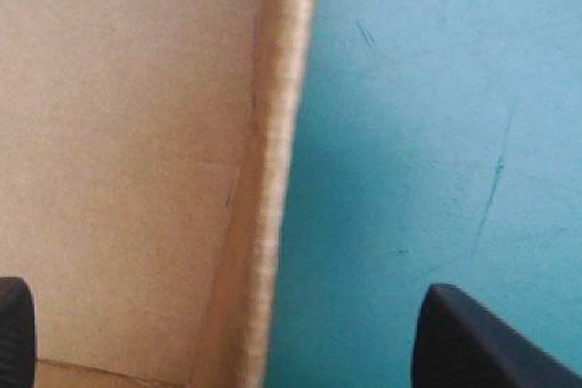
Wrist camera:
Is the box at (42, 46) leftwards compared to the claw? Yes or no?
Yes
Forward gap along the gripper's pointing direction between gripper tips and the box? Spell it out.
Ten centimetres
